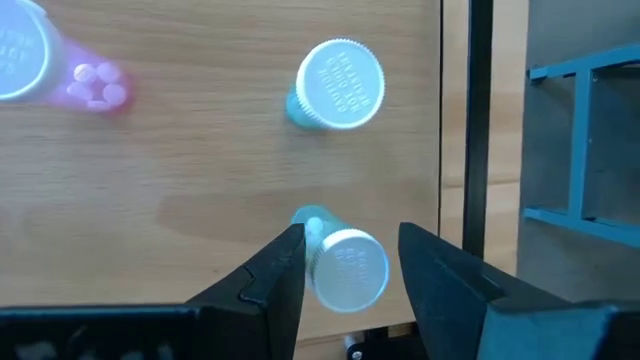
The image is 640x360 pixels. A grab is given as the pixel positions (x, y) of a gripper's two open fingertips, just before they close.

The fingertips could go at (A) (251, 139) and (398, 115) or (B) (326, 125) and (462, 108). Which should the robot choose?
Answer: A

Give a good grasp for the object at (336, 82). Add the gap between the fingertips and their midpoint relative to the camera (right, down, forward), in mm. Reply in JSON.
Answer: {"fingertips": [[281, 51], [362, 149]], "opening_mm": 48, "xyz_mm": [-1, -30, 124]}

